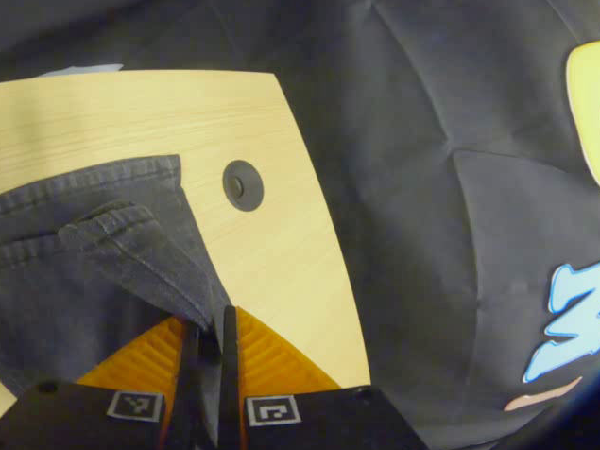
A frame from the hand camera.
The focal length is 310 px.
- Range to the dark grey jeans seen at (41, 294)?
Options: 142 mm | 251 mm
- 142 mm
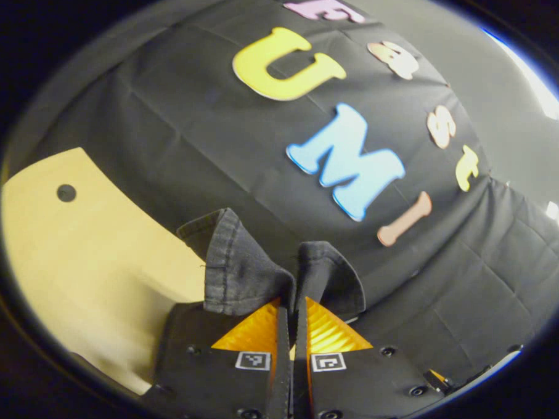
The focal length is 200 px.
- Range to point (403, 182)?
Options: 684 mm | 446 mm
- 684 mm
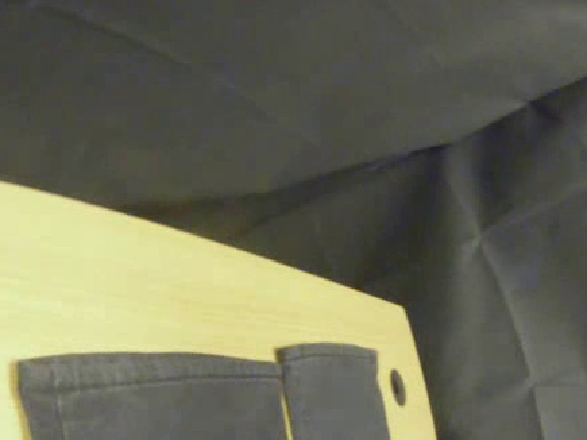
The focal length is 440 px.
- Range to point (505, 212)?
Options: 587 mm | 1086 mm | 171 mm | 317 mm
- 1086 mm
